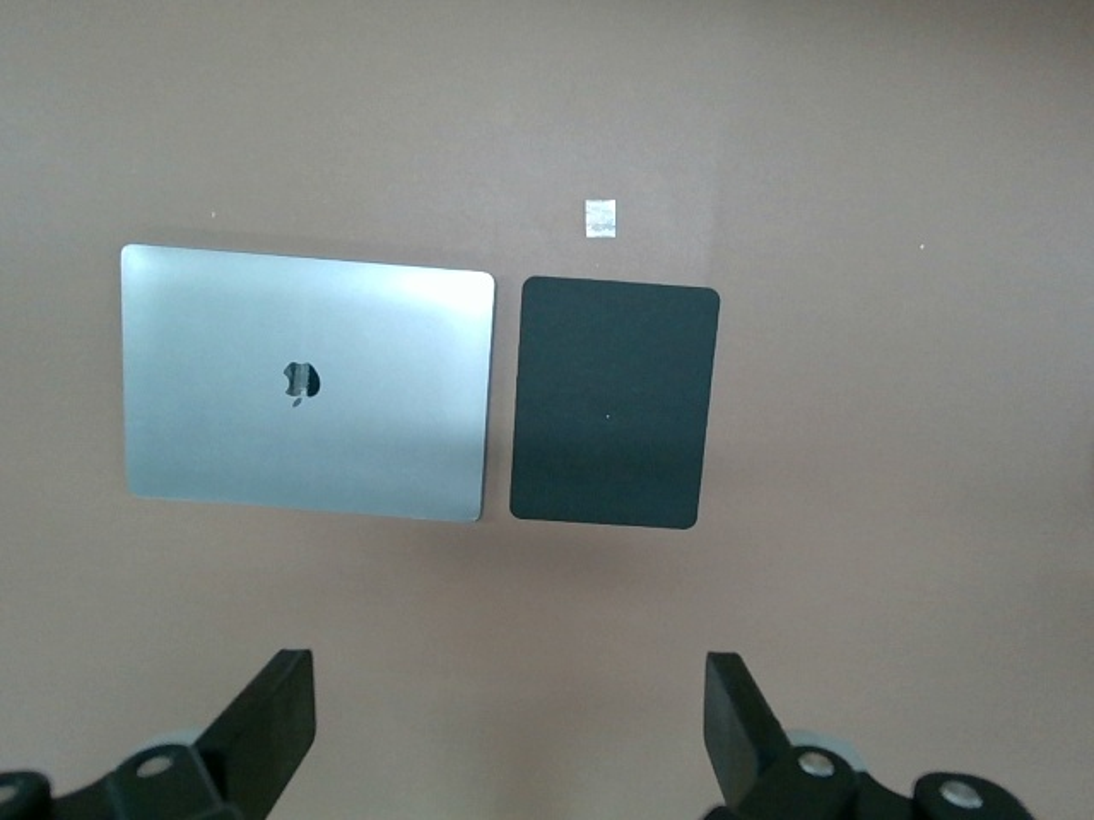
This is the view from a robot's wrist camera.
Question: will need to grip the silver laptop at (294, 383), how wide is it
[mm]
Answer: about 209 mm

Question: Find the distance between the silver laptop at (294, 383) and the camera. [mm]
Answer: about 546 mm

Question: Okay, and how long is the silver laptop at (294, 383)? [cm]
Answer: about 30.4 cm

